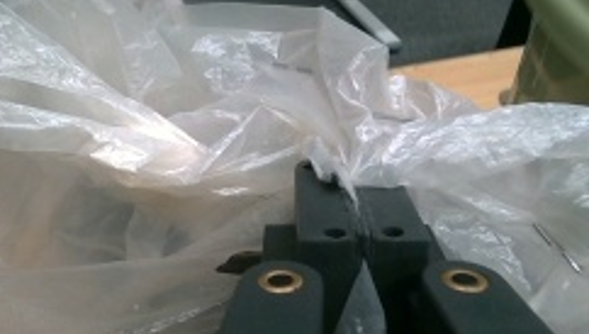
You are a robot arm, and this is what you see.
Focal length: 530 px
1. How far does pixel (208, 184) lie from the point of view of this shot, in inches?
4.6 inches
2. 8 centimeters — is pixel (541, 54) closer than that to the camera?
no
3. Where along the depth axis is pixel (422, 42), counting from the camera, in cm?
182.5 centimeters
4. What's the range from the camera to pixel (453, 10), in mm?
2035 millimeters
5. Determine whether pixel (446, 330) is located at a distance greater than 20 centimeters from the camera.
no
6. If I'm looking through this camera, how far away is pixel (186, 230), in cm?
12.4 centimeters
